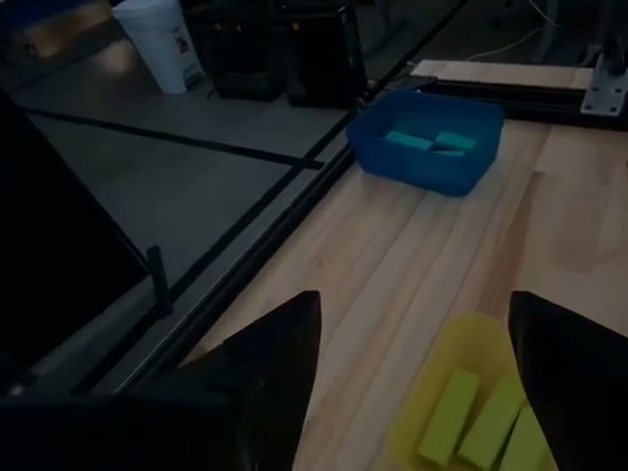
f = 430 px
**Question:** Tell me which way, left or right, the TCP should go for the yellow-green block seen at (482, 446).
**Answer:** Right.

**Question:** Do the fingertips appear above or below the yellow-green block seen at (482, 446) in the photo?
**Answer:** Above.

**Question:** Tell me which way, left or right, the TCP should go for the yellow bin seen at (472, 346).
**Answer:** Right.

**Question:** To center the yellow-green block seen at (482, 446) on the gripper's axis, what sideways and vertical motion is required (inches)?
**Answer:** Right by 2.6 in and down by 7.6 in.

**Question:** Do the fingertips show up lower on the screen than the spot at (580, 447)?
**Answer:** No.

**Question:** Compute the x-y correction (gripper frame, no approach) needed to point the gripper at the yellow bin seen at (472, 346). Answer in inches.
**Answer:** Right by 2.6 in and down by 5.7 in.

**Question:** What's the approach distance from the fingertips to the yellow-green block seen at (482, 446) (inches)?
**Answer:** ~5.6 in.

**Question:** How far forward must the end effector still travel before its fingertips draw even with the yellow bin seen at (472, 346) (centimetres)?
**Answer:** ~20.0 cm.

